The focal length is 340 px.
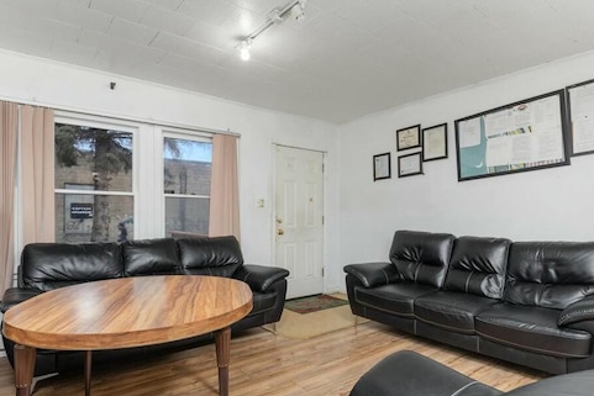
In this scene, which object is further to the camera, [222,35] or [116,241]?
[116,241]

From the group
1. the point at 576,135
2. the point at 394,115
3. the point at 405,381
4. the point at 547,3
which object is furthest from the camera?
the point at 394,115

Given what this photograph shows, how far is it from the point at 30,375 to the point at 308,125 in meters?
4.35

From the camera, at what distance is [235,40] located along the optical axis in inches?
111

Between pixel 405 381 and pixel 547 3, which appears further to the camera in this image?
pixel 547 3

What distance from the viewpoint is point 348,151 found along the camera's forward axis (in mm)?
5212

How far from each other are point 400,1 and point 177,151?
272cm

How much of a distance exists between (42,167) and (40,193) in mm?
231

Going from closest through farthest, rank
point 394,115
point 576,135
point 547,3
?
1. point 547,3
2. point 576,135
3. point 394,115

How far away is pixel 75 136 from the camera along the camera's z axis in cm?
333

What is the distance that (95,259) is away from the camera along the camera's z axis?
113 inches

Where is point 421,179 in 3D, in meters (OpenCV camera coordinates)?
(1.54, -0.21, 4.23)

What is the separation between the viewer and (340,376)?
7.66ft

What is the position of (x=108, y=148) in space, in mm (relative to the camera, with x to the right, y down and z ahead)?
(-1944, -494, 3485)

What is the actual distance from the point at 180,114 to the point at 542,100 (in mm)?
3662

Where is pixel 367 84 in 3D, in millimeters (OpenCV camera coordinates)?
(760, -1216, 3768)

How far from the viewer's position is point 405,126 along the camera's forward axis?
4.45m

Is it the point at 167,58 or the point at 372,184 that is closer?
the point at 167,58

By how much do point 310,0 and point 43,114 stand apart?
2.52 metres

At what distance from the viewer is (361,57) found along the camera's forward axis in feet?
10.3

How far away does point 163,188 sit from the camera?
375 centimetres

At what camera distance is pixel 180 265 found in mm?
3268

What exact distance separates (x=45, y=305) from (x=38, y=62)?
2.64 metres
